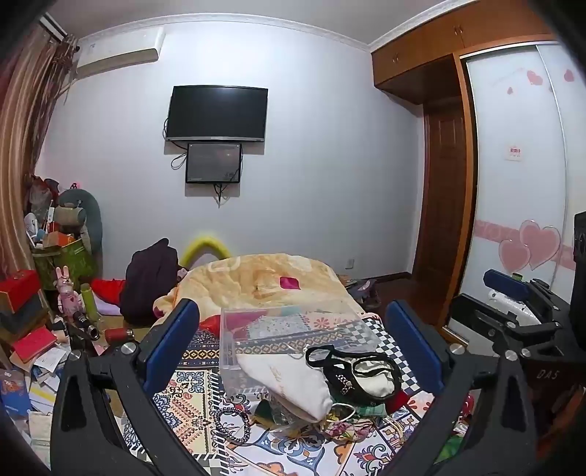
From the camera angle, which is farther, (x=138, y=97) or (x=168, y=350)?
(x=138, y=97)

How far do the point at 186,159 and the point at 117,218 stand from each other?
71.5 cm

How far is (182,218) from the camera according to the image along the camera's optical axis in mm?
1529

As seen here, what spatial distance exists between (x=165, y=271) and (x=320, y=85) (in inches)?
71.95

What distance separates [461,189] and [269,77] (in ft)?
6.454

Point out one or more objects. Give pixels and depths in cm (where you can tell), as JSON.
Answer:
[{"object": "patchwork sheet", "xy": [190, 399], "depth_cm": 25.8}, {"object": "clear plastic box", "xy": [289, 330]}, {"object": "beaded bracelet", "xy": [233, 425]}, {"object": "white cloth pouch", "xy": [289, 381], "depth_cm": 22.4}, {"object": "yellow blanket", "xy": [264, 278], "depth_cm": 92.8}]

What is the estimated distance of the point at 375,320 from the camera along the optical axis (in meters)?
0.517

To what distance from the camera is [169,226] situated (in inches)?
59.16

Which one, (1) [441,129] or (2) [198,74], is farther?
(1) [441,129]

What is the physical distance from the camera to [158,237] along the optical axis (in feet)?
4.877

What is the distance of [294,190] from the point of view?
1.768 m

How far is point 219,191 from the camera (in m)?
1.581

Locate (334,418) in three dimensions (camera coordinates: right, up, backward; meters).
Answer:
(0.056, -0.250, -0.232)

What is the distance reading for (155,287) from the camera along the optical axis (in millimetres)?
777

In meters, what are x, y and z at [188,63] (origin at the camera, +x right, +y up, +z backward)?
(-0.830, 1.372, -1.240)

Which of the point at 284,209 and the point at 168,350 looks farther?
the point at 284,209

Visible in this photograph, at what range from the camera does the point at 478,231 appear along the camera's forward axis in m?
1.058

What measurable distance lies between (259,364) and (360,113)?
213.9 centimetres
